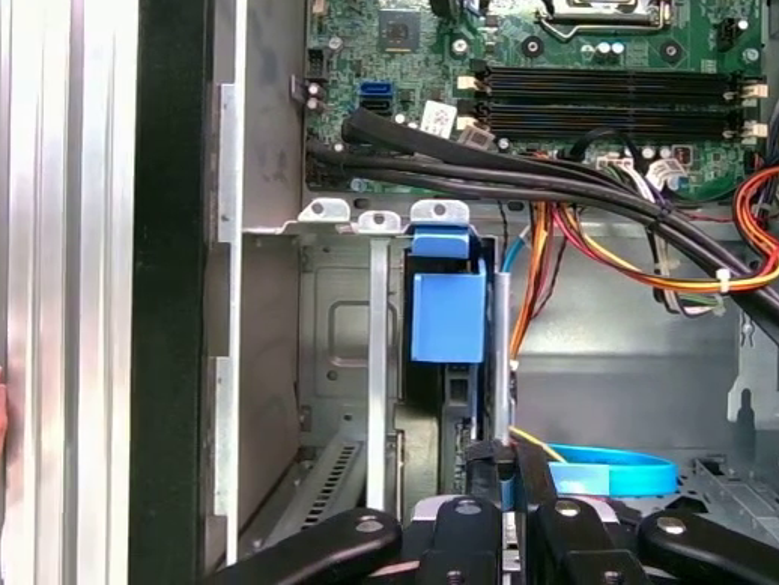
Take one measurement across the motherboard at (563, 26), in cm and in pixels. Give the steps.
Actual size ≈ 24.5 cm
Opposite edges: (308, 20), (761, 31)
Size in the image = √((761 - 308)² + (31 - 20)²) = 453 px
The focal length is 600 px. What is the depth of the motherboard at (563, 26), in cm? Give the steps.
Distance = focal length × actual size / size in the image = 600 × 24.5 / 453 = 32.5 cm
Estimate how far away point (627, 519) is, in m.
0.111
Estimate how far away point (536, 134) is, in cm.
31.2
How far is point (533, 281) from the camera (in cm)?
26.1
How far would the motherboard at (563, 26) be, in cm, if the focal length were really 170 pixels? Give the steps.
Distance = focal length × actual size / size in the image = 170 × 24.5 / 453 = 9.2 cm
